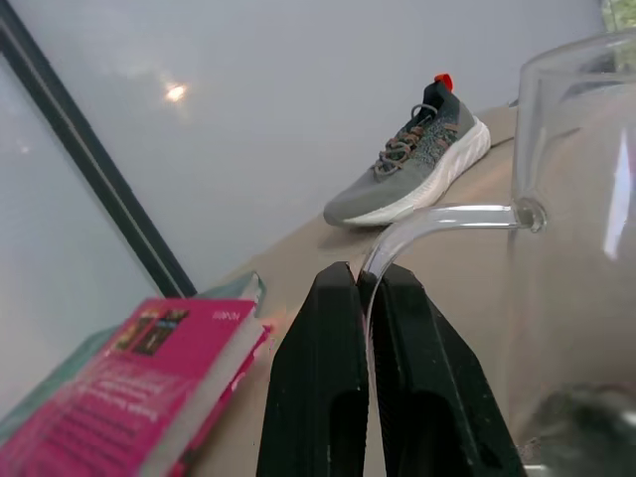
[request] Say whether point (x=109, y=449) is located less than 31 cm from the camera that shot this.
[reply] Yes
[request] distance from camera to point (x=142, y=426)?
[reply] 22.8 cm
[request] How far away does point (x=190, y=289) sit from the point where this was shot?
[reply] 75.6 cm
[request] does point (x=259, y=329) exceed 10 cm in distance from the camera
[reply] Yes
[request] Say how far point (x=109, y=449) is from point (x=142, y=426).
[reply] 2.1 cm
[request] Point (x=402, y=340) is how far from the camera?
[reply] 6.7 cm
